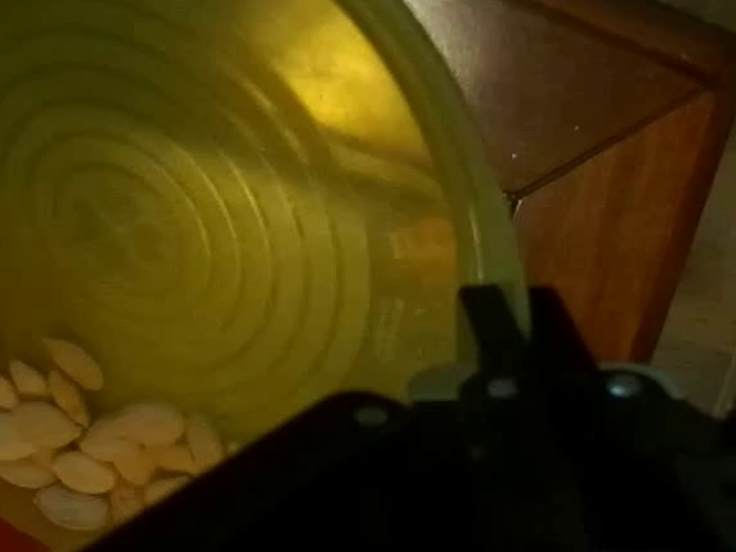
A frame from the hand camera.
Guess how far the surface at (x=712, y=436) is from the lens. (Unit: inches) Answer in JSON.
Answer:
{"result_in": 4.6}
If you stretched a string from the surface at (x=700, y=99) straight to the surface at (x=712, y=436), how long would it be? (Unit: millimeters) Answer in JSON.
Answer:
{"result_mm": 281}
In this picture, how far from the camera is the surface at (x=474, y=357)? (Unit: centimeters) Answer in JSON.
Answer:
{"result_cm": 14.7}
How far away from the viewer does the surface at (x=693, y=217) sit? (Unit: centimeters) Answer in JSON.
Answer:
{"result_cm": 38.3}
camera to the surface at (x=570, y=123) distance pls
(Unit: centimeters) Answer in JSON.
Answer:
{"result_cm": 35.4}
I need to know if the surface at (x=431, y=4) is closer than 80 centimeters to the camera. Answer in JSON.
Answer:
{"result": true}
